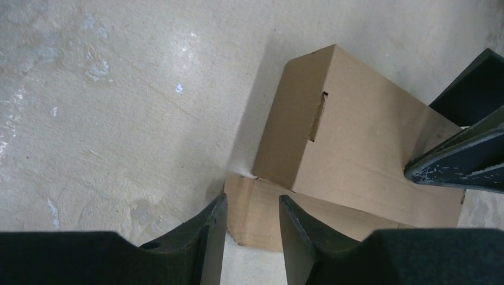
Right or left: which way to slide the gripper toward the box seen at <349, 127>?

I'm going with right.

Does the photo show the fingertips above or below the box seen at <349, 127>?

The fingertips appear below the box seen at <349, 127> in the photo.

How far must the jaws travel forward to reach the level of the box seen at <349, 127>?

Roughly 3.5 centimetres.

